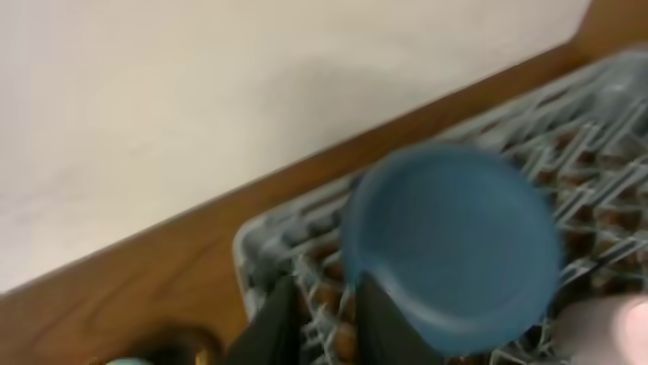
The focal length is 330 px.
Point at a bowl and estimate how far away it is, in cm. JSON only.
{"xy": [452, 248], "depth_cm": 27.0}
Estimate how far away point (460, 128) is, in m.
0.351
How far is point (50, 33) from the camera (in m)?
0.263
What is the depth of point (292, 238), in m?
0.387
